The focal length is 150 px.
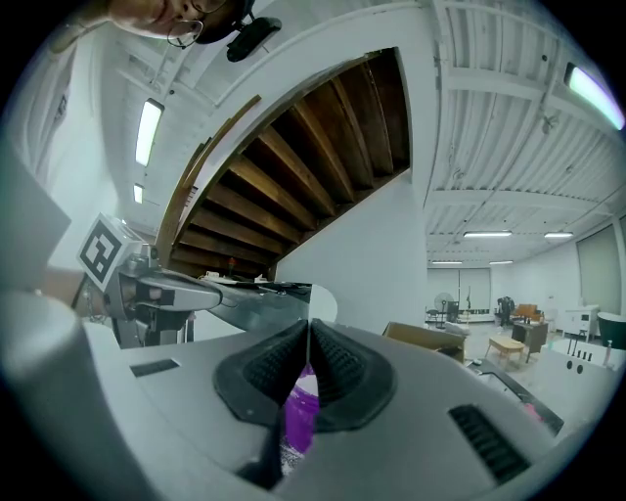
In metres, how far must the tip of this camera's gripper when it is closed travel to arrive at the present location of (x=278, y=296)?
0.531

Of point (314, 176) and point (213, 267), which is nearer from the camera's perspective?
point (314, 176)

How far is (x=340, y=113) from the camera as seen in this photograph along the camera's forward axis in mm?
784

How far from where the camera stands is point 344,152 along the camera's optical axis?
3.663 feet

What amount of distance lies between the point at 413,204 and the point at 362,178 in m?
0.635

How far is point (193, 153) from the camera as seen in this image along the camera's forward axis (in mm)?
1129

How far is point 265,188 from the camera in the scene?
1076 millimetres

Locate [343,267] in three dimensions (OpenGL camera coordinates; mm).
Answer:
(316, -198, -1584)

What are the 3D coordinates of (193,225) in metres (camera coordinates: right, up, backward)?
(-1.080, 0.213, -1.085)

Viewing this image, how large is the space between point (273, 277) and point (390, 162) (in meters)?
1.965

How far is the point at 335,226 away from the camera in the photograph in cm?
169.2

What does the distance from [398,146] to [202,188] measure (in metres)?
1.792

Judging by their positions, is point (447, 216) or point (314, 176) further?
point (447, 216)

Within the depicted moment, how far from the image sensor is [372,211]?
61.28 inches

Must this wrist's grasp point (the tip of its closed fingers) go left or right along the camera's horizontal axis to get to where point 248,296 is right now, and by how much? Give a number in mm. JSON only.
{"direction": "left", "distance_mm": 247}

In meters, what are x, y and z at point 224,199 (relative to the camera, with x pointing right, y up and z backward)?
(-0.695, 0.388, -1.000)

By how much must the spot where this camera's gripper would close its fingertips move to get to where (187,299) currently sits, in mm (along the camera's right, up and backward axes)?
(-143, -6, -30)

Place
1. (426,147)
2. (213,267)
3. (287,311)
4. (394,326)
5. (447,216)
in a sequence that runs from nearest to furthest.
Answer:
1. (287,311)
2. (394,326)
3. (426,147)
4. (213,267)
5. (447,216)

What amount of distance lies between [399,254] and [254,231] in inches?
60.78

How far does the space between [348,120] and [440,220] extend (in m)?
2.812

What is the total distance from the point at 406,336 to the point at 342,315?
780mm

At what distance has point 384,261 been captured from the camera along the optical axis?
1.437 metres

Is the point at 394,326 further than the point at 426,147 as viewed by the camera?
No

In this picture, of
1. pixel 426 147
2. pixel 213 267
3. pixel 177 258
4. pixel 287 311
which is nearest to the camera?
pixel 287 311

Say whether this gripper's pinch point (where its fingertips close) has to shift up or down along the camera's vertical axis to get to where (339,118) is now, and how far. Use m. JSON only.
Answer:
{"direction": "up", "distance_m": 0.965}

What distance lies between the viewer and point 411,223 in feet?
4.584

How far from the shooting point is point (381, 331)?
132.7 centimetres
